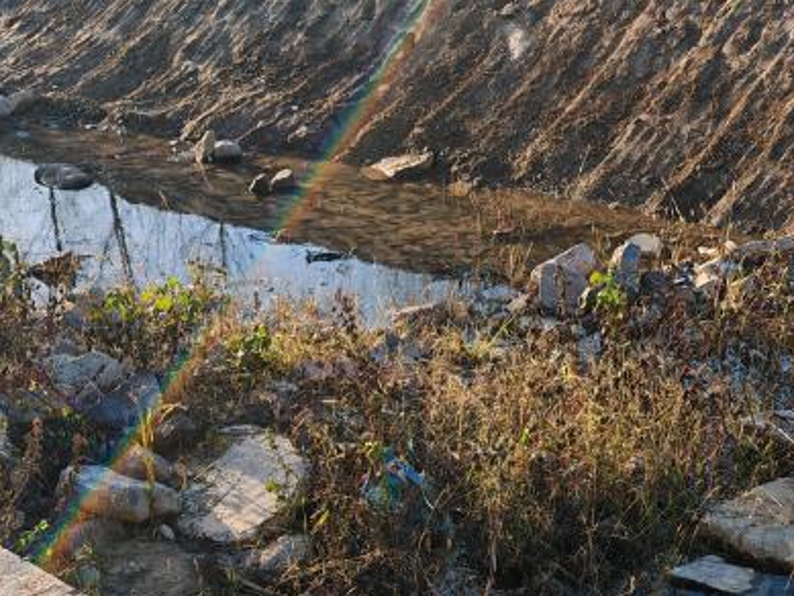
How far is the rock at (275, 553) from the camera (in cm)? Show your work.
Endpoints: (252, 571), (310, 539)
Real size ≈ 25.1 cm
Apparent size = √((310 − 252)² + (571 − 539)²) = 66 px
Focal length ≈ 1490 px
Distance = focal length × real size / apparent size = 1490 × 25.1 / 66 = 566.7 cm
